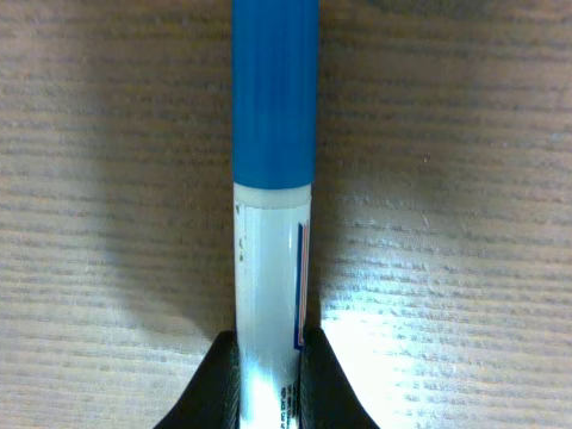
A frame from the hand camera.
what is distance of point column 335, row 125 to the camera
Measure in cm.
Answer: 7.9 centimeters
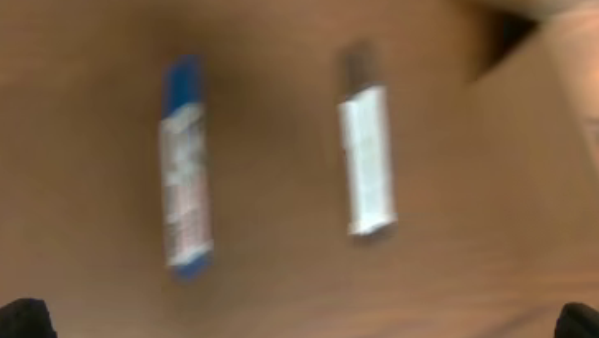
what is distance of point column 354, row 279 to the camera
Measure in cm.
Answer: 34.6 centimeters
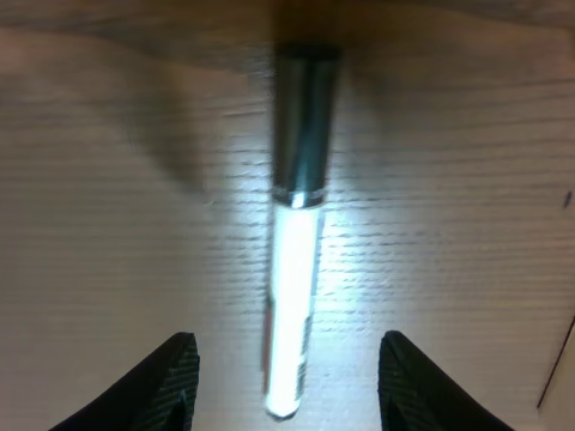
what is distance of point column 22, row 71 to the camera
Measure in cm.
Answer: 9.4 centimeters
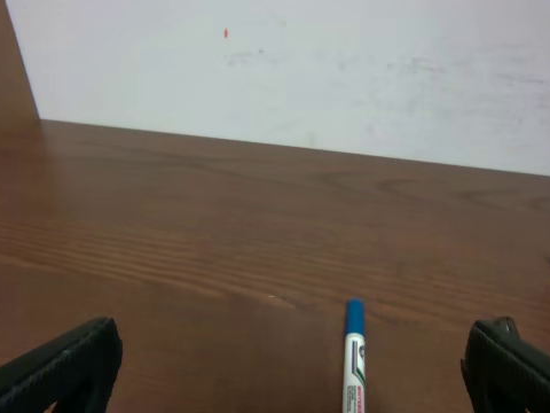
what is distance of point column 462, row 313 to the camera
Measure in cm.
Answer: 32.1 centimeters
